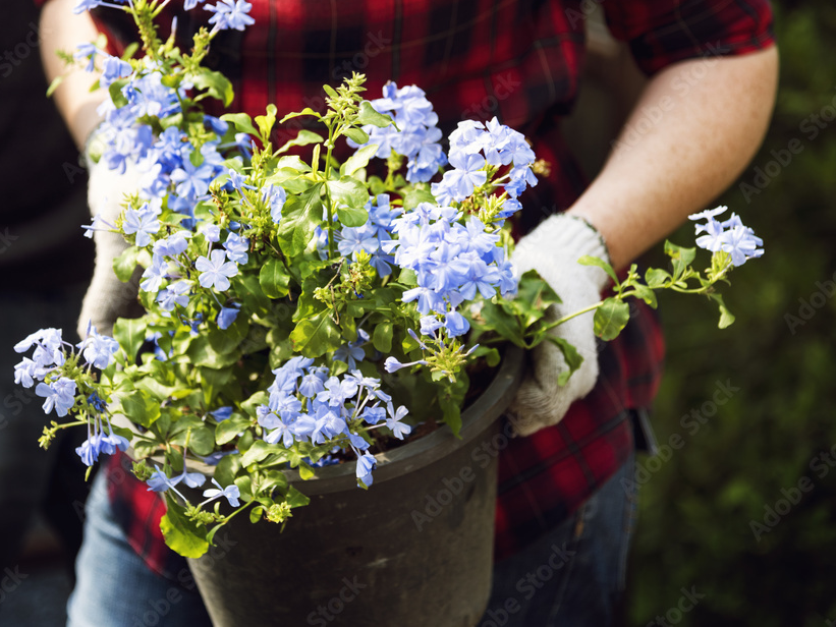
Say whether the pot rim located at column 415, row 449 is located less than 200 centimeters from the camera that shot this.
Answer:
Yes.
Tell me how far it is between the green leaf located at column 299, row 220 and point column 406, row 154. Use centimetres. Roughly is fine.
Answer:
12
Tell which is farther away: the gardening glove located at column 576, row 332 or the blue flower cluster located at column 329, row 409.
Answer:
gardening glove
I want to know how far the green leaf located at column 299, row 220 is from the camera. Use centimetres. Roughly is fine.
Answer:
94
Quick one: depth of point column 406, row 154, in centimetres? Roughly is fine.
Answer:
102
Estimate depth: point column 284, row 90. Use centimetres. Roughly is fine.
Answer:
119
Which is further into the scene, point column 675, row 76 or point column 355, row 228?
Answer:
point column 675, row 76
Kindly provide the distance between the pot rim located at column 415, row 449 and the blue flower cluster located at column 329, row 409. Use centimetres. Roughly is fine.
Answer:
9
